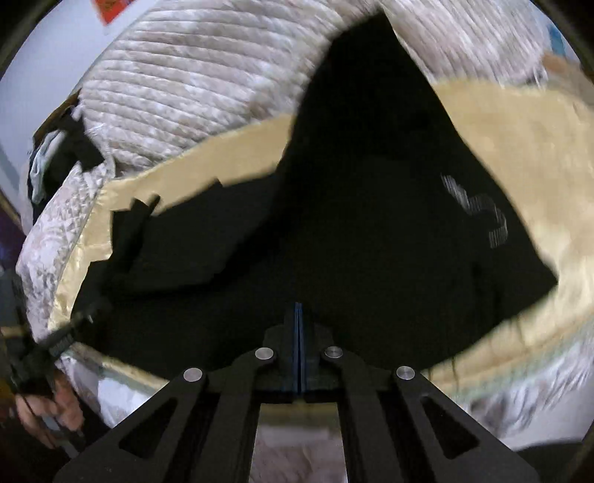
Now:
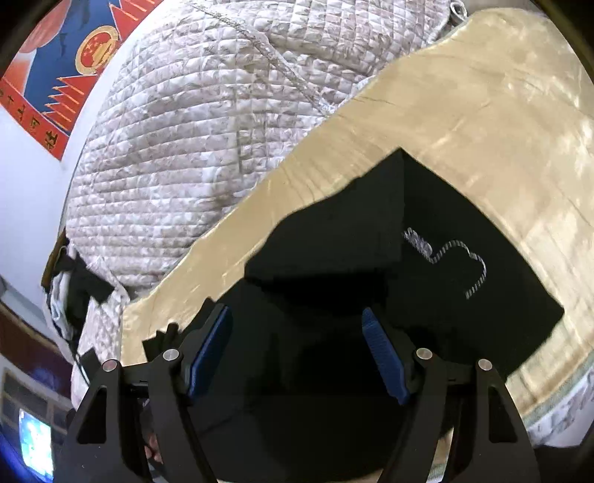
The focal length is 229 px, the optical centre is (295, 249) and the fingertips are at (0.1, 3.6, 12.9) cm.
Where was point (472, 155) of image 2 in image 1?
[509, 166]
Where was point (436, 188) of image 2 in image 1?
[471, 161]
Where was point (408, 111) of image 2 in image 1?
[467, 116]
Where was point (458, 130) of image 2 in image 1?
[503, 149]
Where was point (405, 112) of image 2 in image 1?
[464, 116]
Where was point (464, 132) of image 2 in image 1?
[507, 152]
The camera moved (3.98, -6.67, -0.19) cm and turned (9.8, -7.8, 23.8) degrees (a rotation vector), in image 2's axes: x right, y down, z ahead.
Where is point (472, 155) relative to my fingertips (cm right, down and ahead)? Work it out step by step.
Match in image 1: (509, 166)
Lens distortion: too large to triangulate
Depth by eye ≈ 13.6 cm
Right of the camera ≈ 14.8 cm
Down from the camera ≈ -7.8 cm
Offset = (right, down, depth) − fingertips = (14.8, -7.8, 13.6) − (0.1, 3.6, 12.9) = (14.7, -11.4, 0.7) cm
Between the fingers? no
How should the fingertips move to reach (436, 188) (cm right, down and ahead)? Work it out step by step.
Match in image 1: (471, 161)
Lens distortion: too large to triangulate
Depth by eye ≈ 14.8 cm
Right of the camera ≈ 10.9 cm
Down from the camera ≈ -4.7 cm
Offset = (right, down, depth) − fingertips = (10.9, -4.7, 14.8) − (0.1, 3.6, 12.9) = (10.8, -8.3, 1.9) cm
Between the fingers? no
